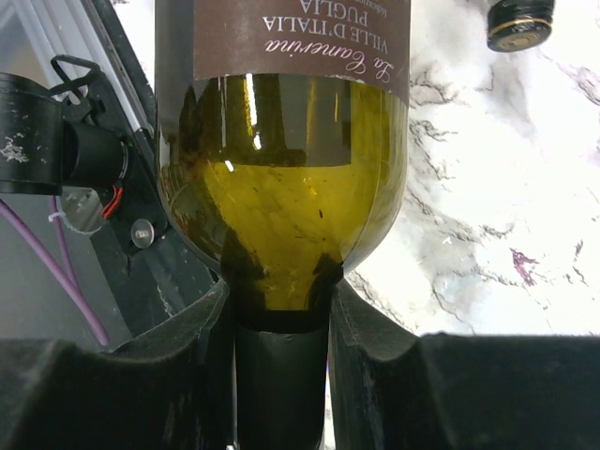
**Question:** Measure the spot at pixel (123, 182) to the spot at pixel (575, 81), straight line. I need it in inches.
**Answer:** ~15.5 in.

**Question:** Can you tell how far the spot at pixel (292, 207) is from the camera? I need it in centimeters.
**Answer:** ~8.4 cm.

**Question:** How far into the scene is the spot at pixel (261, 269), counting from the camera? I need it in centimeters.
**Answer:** ~9.3 cm.

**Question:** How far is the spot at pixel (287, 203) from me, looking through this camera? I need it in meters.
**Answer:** ~0.084 m.

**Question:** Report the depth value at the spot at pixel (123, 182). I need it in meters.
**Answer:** ~0.380 m.

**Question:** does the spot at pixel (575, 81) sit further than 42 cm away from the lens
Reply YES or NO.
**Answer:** NO.

